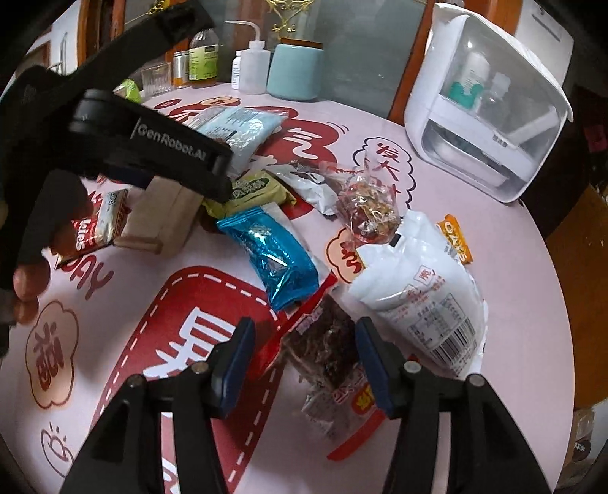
Operator: How far is the point at (160, 348) from where the picture was taken?
Robot: 11 cm.
Operator: What's the range from the camera to the point at (328, 216)?
Robot: 20 cm.
Operator: What's the depth of the dark snack bag at (326, 350) in this frame?
Robot: 11 cm.
Operator: how far between the point at (296, 375) and the dark snack bag at (326, 350)
Robot: 3 cm.
Operator: The point at (261, 343) — depth?
Robot: 13 cm.
Operator: In three-dimensional space, how far apart are the point at (461, 431) and the point at (453, 329)?
Robot: 7 cm.
